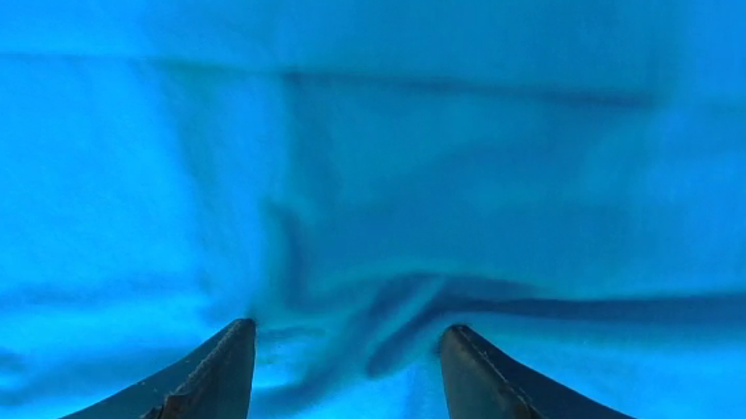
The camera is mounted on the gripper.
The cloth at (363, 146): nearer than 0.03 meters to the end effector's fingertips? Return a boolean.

false

